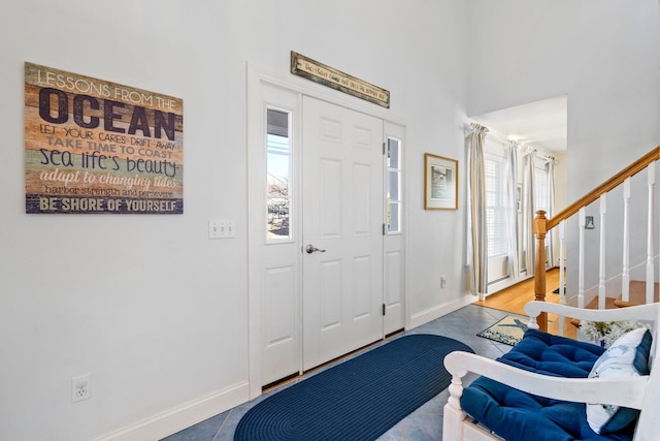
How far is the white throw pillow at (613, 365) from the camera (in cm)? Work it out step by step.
Endpoints: (629, 330), (603, 433)
Actual span ≈ 37.3 cm
Span in pixels = √((629 − 603)² + (433 − 330)²) = 106 px
Focal length ≈ 320 px
Distance = focal length × actual span / span in pixels = 320 × 37.3 / 106 = 112.6 cm
